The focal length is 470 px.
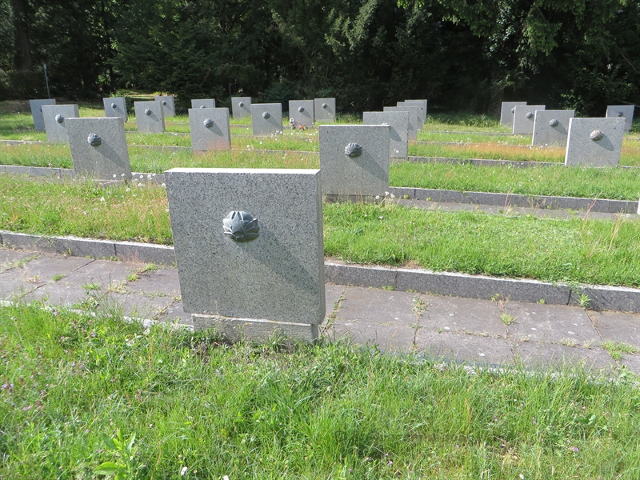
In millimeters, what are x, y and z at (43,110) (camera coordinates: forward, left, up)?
(15125, 8853, 4138)

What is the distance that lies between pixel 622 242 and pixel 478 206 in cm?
296

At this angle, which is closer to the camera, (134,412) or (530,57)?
(134,412)

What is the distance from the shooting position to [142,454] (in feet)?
8.15

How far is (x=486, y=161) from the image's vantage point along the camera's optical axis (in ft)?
37.0

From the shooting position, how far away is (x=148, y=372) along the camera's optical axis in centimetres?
316

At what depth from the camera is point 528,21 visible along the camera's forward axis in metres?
23.0

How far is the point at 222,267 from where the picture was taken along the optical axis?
3.83 meters

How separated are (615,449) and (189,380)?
254cm

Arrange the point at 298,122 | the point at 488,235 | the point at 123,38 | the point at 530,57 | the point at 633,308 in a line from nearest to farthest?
the point at 633,308
the point at 488,235
the point at 298,122
the point at 530,57
the point at 123,38

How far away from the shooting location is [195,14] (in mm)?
33469

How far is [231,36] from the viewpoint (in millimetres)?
32750

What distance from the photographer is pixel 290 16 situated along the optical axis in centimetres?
2945

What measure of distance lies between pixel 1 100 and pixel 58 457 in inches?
1328

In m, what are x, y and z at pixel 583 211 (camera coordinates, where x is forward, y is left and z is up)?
(7.89, -4.40, 0.47)

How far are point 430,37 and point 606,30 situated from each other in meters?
9.82

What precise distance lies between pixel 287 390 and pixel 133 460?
97 cm

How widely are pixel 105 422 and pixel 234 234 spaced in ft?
4.97

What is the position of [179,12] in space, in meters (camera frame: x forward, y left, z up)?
(32.25, 9.59, 15.54)

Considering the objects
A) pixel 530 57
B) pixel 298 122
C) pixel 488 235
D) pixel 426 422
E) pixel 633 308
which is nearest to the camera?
pixel 426 422

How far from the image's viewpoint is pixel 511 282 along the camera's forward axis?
4.92 metres

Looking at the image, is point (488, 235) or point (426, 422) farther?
point (488, 235)

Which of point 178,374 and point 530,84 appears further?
point 530,84
